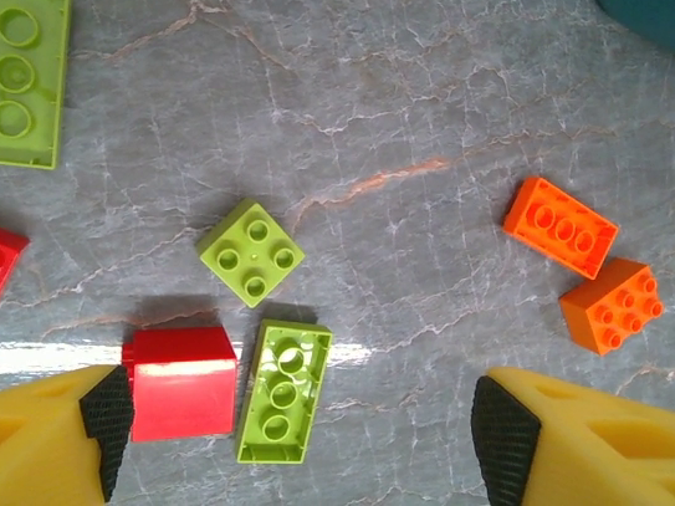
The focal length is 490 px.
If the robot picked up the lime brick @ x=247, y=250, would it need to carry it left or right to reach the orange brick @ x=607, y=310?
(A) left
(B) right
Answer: B
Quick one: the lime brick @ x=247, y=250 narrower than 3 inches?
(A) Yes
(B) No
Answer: A
